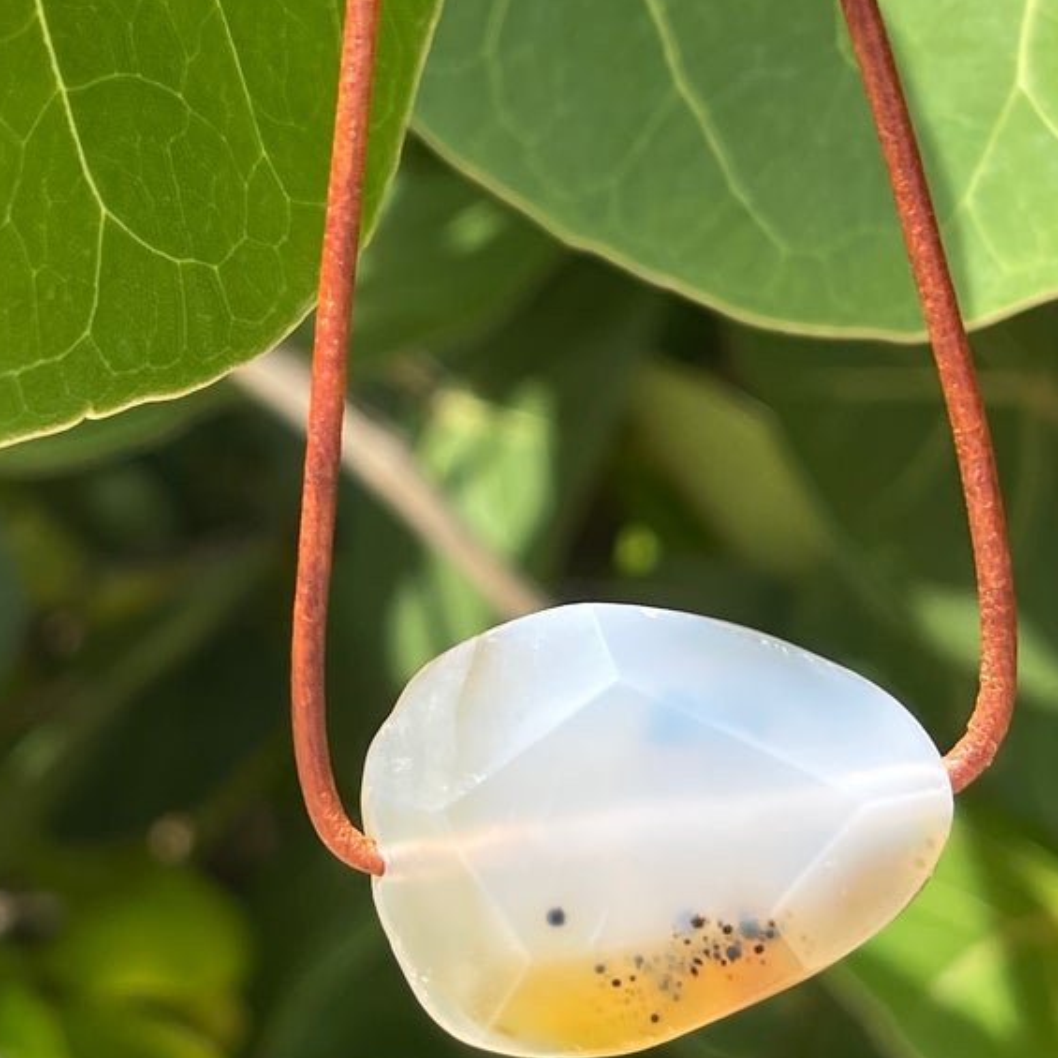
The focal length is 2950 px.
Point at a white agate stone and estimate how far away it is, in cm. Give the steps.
Pixel: (639, 828)
Opposite edges: (382, 869), (944, 781)
Apparent size = √((944 − 382)² + (869 − 781)²) = 569 px
True size ≈ 3.1 cm
Distance = focal length × true size ÷ apparent size = 2950 × 3.1 ÷ 569 = 16.1 cm
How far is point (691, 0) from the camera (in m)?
0.274
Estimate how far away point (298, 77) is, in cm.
22.7
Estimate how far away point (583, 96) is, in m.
0.279
